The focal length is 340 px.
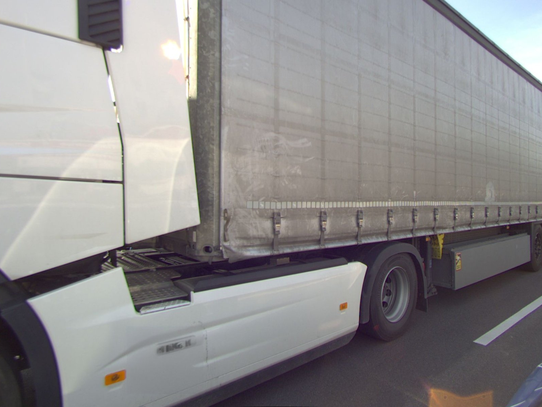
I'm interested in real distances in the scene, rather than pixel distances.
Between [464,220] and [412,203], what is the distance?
1419 mm

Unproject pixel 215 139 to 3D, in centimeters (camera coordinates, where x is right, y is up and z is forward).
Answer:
(-37, 42, 229)

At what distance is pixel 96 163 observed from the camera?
184cm

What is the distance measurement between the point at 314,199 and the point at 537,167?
6.53 m

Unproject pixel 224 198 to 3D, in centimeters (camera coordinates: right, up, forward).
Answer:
(-31, 3, 228)

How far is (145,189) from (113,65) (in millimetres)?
674

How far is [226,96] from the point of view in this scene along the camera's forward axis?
2.27 meters

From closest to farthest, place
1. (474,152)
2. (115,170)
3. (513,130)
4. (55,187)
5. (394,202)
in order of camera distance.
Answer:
1. (55,187)
2. (115,170)
3. (394,202)
4. (474,152)
5. (513,130)

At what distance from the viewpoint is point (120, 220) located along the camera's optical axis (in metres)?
1.92

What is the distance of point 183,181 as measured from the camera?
2.10 m

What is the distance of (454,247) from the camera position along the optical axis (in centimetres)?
518

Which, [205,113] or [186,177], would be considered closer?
[186,177]

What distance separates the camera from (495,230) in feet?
22.5

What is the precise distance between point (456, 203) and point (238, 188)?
341 centimetres

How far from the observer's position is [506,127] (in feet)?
18.3

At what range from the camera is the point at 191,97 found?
211 centimetres

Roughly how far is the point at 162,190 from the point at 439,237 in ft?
13.4

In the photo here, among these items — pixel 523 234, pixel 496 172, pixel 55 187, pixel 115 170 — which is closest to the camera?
pixel 55 187

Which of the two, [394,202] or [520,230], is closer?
[394,202]

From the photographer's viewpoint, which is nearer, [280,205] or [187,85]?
[187,85]

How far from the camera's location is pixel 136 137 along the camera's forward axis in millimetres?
1964

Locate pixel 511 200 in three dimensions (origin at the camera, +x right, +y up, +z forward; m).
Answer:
(4.24, 0.05, 5.86)

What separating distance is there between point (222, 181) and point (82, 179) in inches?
33.0
